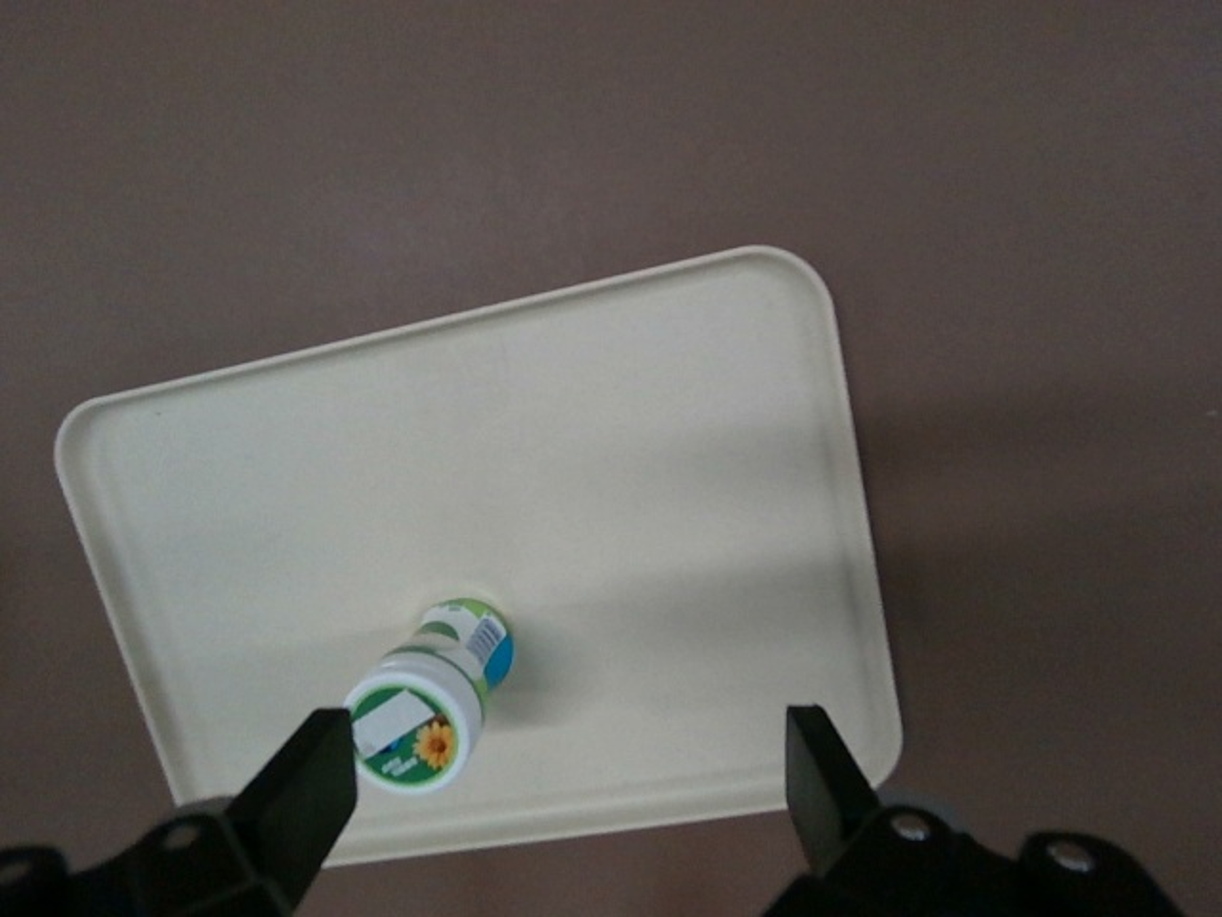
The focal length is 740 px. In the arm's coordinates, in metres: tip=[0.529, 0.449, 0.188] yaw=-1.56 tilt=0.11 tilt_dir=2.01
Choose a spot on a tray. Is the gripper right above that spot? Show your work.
Tray: at (613, 459)
Going straight down, the gripper lands at: (643, 501)
Offset right in the image ≈ -0.013 m
Offset up in the image ≈ 0.020 m
Image right, in the arm's axes = (cos(yaw), sin(yaw)) = (cos(-1.56), sin(-1.56)) = (0.011, -1.000)
Image up, in the arm's axes = (-sin(yaw), cos(yaw)) = (1.000, 0.011)
Move = offset right × image right + offset up × image up = -0.013 × (0.011, -1.000) + 0.020 × (1.000, 0.011) = (0.020, 0.013) m
Target = tip + move = (0.529, 0.449) + (0.020, 0.013) = (0.549, 0.462) m
Distance to move = √(0.020² + 0.013²) = 0.024 m
Lined up (within 0.02 m)? 0.024 ≥ 0.02, so no
